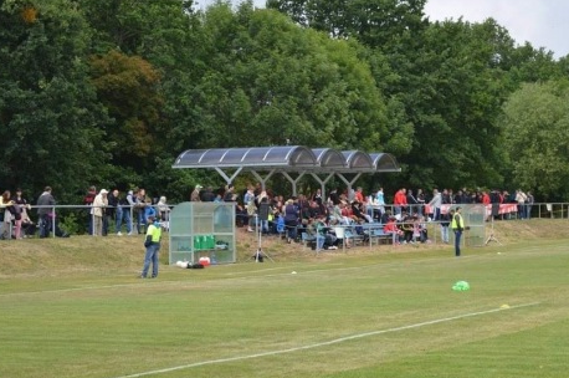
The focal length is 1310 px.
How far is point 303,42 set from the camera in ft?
260

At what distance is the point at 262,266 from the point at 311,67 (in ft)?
109

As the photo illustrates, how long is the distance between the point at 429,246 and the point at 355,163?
5.45 meters

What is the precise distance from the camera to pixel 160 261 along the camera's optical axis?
157 ft

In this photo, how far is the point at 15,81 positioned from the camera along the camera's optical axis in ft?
194

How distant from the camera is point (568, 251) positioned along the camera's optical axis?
2127 inches

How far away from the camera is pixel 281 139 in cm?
7363

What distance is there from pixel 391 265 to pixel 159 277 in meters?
9.64

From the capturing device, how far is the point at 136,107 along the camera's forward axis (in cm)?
7399

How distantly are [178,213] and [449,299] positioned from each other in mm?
19220

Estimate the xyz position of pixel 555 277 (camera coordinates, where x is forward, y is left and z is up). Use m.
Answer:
(35.67, -7.42, -2.43)

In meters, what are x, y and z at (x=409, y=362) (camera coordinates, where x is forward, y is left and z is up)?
(17.71, -1.69, -2.34)

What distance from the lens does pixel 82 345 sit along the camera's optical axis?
67.3 ft

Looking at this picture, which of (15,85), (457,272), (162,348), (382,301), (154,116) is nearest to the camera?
(162,348)

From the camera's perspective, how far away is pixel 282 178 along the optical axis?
247ft

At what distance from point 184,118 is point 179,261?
29811mm

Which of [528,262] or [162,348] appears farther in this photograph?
[528,262]

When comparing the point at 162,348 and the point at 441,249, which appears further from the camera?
the point at 441,249

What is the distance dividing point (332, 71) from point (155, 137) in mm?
11445

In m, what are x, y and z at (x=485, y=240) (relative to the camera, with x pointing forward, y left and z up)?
(63.38, -9.73, -2.50)

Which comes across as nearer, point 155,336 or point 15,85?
point 155,336

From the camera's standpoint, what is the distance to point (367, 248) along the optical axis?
56.6 metres

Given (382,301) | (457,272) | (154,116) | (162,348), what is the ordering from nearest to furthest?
(162,348) → (382,301) → (457,272) → (154,116)
